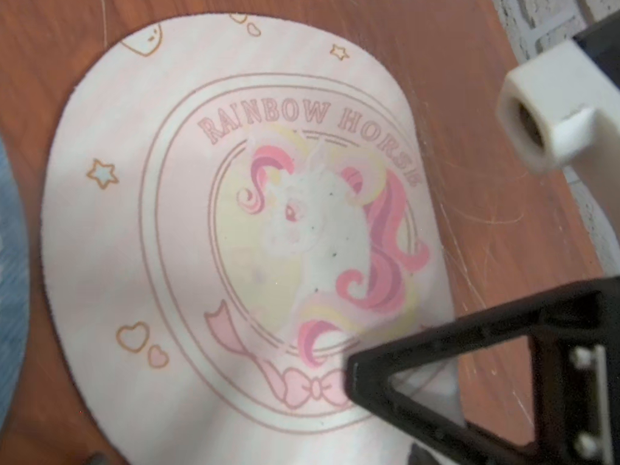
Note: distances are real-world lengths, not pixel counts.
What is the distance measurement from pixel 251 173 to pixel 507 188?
22.9 centimetres

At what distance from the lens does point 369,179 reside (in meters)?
0.196

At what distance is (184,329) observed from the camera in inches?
4.64

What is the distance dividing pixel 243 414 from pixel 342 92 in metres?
0.144

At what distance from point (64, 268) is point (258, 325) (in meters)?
0.062

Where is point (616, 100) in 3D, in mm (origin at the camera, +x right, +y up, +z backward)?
(90, 37, -133)

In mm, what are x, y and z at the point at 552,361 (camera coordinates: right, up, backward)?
(69, -35, -127)

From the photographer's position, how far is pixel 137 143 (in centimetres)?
12.1

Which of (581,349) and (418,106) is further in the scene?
(418,106)

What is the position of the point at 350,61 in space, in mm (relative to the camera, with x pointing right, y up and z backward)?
(20, 83, -216)

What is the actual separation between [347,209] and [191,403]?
99 mm

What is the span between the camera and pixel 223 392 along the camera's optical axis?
0.122m

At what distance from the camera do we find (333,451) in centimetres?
14.4

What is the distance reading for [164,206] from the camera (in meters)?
0.123

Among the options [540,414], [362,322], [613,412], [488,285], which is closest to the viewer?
[613,412]

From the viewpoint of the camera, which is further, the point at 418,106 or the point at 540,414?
the point at 418,106

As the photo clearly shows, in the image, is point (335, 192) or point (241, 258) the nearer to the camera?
point (241, 258)

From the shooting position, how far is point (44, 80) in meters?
0.107

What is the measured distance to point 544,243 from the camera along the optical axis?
0.334m

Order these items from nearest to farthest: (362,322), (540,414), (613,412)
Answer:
(613,412)
(540,414)
(362,322)

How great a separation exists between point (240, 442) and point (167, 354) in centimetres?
3.4

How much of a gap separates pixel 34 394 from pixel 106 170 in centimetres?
5.8

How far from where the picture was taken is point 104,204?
11.0 centimetres
